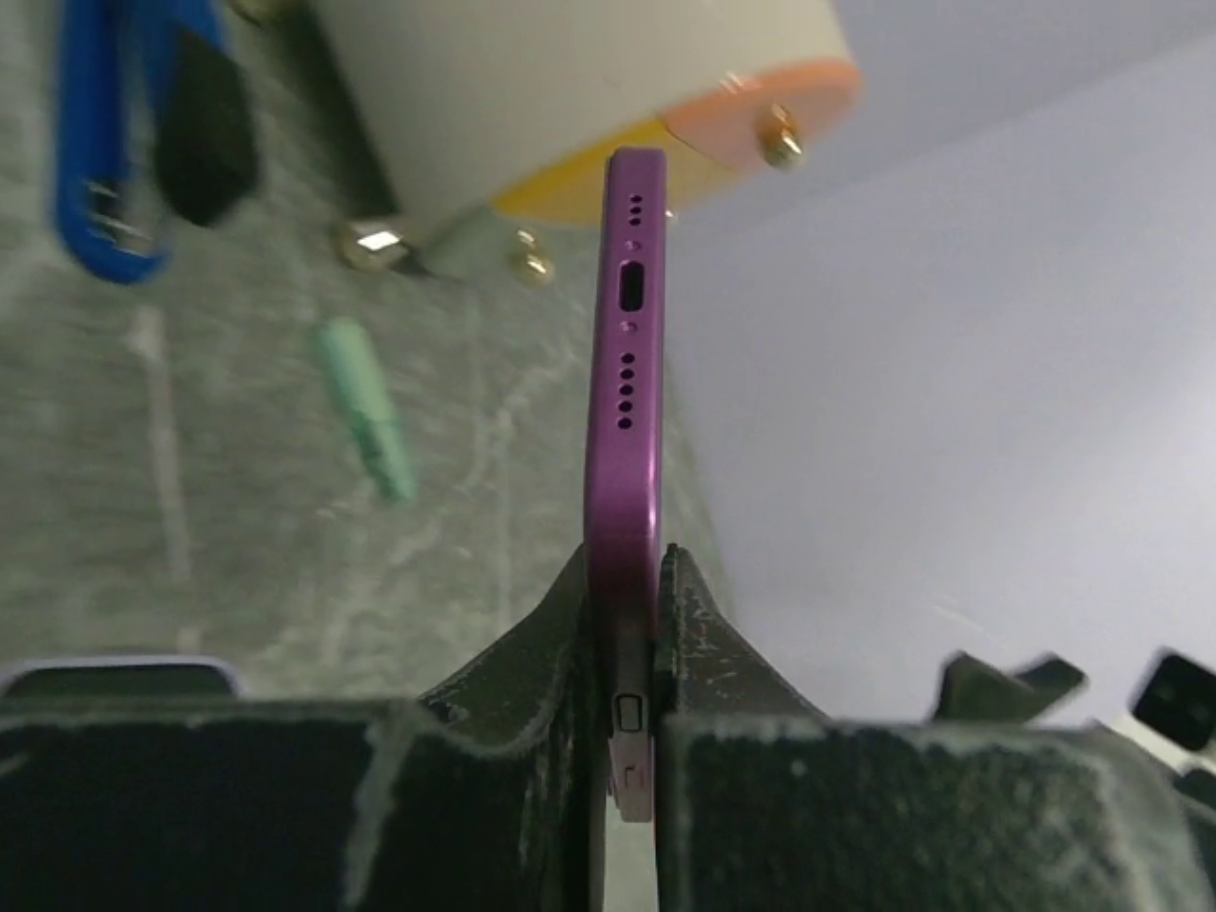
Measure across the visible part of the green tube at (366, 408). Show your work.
True size: about 8.5 cm
Opposite edges: (334, 318), (399, 500)
Size in pixels = sqrt((399 - 334)^2 + (500 - 318)^2) = 193 px
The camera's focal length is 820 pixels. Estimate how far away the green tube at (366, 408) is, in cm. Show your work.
Distance = focal length * true size / size in pixels = 820 * 8.5 / 193 = 36.1 cm
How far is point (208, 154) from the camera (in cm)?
25.2
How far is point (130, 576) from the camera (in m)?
0.25
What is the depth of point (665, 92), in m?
0.32
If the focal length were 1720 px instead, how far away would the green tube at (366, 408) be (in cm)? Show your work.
Distance = focal length * true size / size in pixels = 1720 * 8.5 / 193 = 75.8 cm
